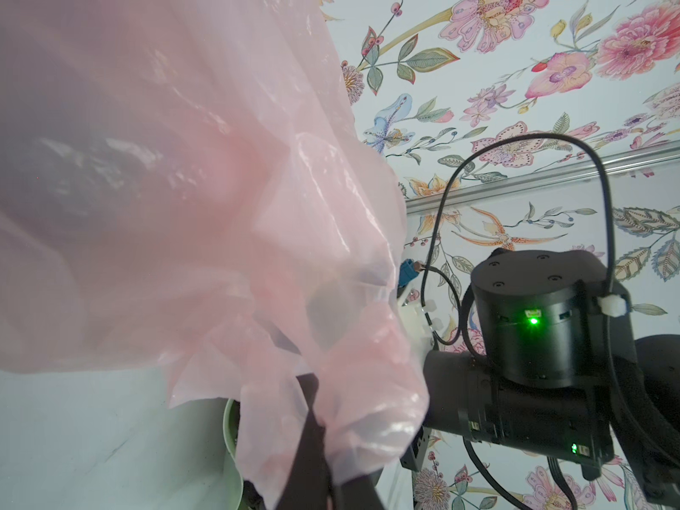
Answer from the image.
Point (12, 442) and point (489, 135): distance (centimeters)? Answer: 78.8cm.
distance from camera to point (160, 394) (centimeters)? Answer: 20.3cm.
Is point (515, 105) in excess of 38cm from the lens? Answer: Yes.
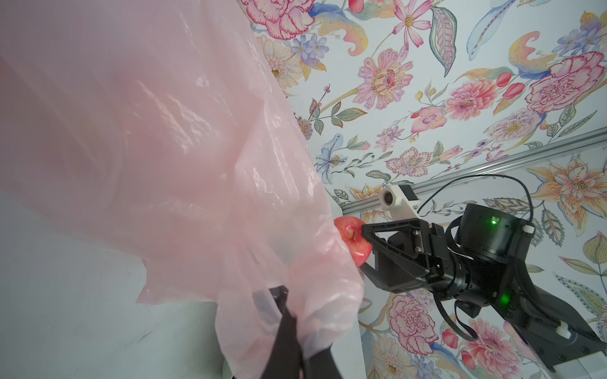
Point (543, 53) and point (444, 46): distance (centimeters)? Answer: 23.6cm.
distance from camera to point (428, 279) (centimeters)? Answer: 25.2cm.
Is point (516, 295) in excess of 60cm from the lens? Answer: No.
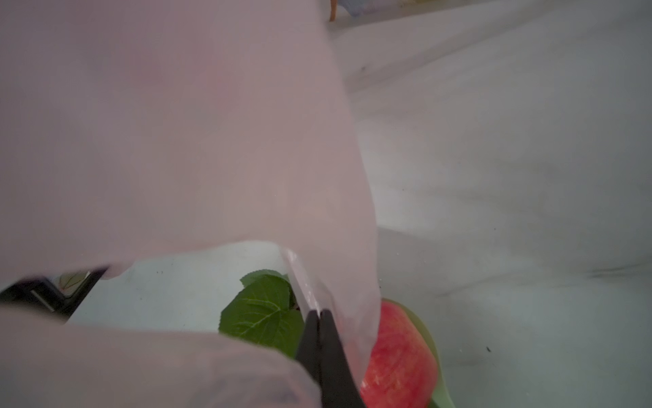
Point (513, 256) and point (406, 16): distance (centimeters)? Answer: 32.5cm.
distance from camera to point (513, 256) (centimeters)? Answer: 18.6cm.
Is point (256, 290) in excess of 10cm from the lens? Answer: Yes.
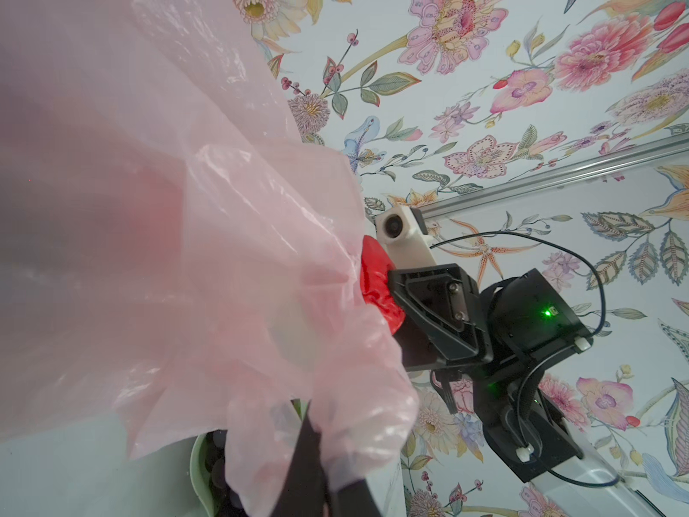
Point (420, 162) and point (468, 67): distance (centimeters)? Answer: 23.2cm.
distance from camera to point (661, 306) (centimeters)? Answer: 64.1cm.
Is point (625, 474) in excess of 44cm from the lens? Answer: Yes.
